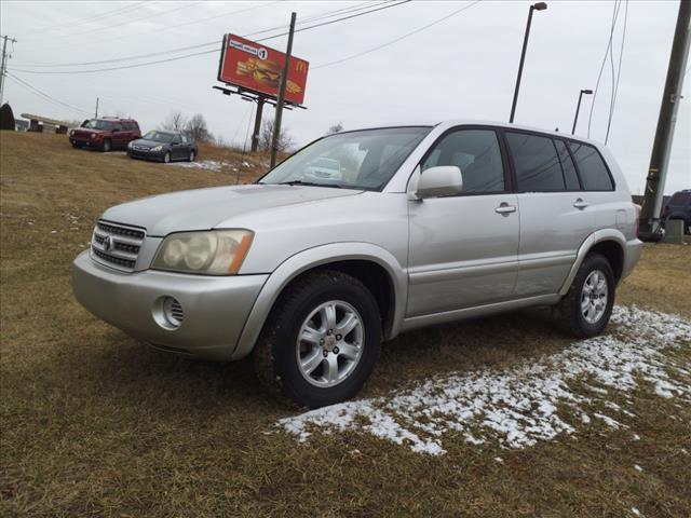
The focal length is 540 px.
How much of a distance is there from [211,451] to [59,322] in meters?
2.56

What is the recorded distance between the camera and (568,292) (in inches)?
172

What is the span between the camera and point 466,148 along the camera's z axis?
363cm

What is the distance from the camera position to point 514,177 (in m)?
3.84

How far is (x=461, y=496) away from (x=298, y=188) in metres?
2.01

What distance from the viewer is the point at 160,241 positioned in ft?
8.73

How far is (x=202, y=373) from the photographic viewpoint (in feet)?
10.8

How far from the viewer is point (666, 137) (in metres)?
12.6

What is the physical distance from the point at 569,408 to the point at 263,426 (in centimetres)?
176

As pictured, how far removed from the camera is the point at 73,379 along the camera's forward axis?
10.5ft

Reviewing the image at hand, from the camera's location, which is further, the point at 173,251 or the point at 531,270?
the point at 531,270

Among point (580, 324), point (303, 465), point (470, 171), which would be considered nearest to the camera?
point (303, 465)

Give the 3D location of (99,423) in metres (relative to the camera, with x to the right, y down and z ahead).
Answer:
(-1.20, 0.80, 2.64)

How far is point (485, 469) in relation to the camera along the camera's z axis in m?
2.42

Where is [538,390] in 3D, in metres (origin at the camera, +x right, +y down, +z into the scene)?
(1.19, 0.81, 3.36)

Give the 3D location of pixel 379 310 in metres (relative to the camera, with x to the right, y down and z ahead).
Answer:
(0.20, 0.31, 3.22)

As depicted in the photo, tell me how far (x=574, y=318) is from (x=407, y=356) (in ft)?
5.09

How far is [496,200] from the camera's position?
3609 mm

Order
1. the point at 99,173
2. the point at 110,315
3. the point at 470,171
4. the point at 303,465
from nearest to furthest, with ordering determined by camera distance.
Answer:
the point at 303,465 < the point at 110,315 < the point at 470,171 < the point at 99,173

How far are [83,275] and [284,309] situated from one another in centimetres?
121

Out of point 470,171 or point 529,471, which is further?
point 470,171

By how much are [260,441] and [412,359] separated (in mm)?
1530

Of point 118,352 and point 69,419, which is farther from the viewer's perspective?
point 118,352
